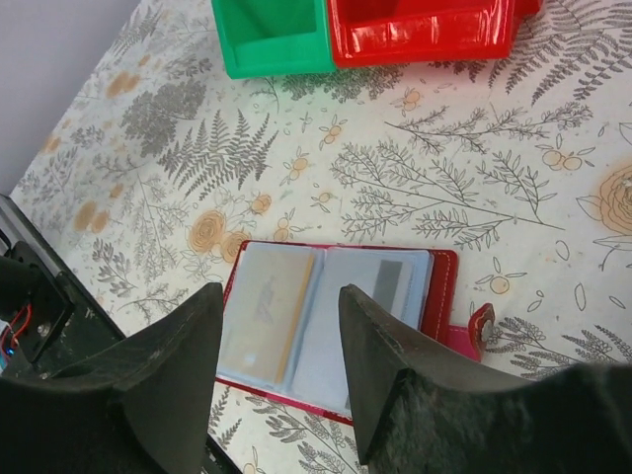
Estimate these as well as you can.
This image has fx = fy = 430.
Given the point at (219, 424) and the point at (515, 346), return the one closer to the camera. The point at (515, 346).
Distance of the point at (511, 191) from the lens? 24.5 centimetres.
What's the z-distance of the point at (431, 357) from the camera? 8.4 centimetres.
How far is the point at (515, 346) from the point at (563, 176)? 9.4 centimetres.
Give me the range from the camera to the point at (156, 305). 35.2 centimetres.
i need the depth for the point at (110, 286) 39.6 centimetres.
